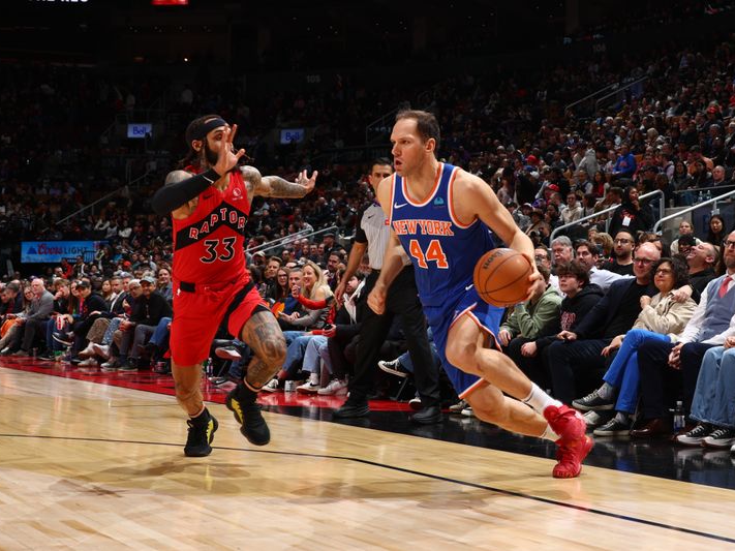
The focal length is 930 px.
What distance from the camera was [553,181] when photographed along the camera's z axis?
14.8 meters

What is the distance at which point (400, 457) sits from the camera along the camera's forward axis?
17.0 ft

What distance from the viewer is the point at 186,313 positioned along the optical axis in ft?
16.5

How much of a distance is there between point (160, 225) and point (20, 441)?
19.1 metres

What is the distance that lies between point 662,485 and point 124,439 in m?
3.24

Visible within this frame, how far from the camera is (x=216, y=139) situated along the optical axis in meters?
4.98

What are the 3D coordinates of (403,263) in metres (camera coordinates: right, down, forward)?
(0.19, -0.07, 4.99)

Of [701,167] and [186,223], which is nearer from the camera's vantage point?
[186,223]

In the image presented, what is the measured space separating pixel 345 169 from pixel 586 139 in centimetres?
790

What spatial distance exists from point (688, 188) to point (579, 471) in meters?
8.56

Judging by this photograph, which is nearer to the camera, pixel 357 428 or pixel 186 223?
pixel 186 223

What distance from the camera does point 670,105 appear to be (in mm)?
17891

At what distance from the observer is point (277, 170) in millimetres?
27180

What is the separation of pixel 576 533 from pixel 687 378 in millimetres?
2891

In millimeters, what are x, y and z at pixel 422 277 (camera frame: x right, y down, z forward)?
(276, 10, 4661)

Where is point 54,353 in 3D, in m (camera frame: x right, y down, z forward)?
(-4.94, 1.22, 14.60)

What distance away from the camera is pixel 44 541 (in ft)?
10.4

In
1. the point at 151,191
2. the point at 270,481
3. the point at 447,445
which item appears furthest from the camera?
the point at 151,191

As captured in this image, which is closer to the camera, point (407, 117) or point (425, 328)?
point (407, 117)

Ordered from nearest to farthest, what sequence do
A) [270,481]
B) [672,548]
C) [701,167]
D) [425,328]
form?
[672,548] → [270,481] → [425,328] → [701,167]

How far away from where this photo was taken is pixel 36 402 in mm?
8031

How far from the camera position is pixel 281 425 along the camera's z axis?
21.7ft

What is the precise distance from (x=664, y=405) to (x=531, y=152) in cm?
1282
